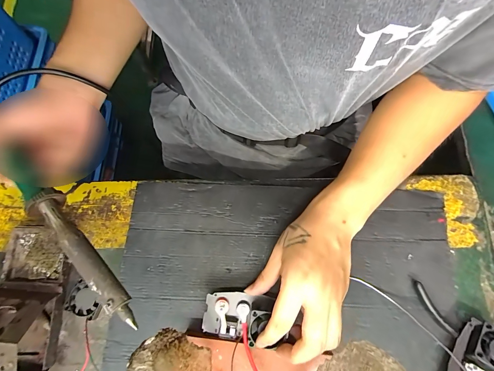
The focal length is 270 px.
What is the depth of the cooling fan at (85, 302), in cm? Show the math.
Edges: (82, 279), (67, 311)
Physical span ≈ 4.3 cm
Apparent span = √((82 - 67)² + (311 - 279)²) = 35 px
Distance from the camera = focal length · physical span / apparent span = 270 · 4.3 / 35 = 33.2 cm
